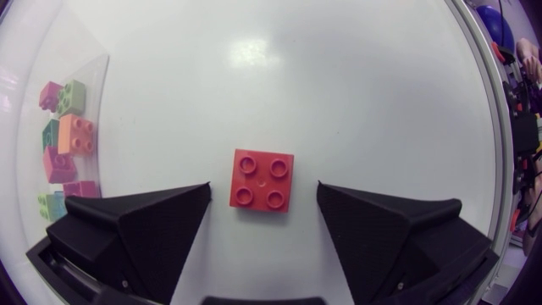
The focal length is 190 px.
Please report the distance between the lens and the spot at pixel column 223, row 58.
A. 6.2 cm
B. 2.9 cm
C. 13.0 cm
C

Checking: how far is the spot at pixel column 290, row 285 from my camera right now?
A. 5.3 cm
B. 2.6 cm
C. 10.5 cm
C

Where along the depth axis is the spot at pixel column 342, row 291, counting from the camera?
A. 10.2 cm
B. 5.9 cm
A

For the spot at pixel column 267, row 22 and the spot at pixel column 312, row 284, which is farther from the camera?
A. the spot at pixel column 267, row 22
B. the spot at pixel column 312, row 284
A

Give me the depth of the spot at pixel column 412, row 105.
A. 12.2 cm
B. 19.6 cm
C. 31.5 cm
A

